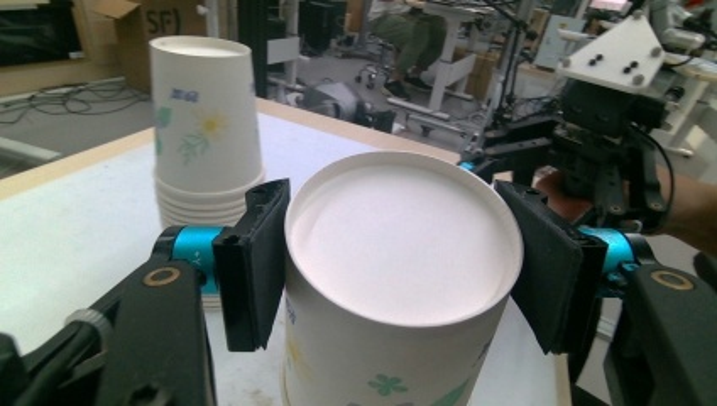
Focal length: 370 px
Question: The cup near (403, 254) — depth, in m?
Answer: It's roughly 0.090 m from the lens.

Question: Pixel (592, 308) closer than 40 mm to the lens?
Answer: No

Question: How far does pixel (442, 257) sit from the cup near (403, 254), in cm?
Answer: approx 1.0 cm

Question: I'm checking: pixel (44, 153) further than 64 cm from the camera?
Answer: Yes

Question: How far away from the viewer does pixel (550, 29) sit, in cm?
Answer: Estimated at 471.8 cm.

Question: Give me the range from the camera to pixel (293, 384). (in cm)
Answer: Close to 10.6 cm.

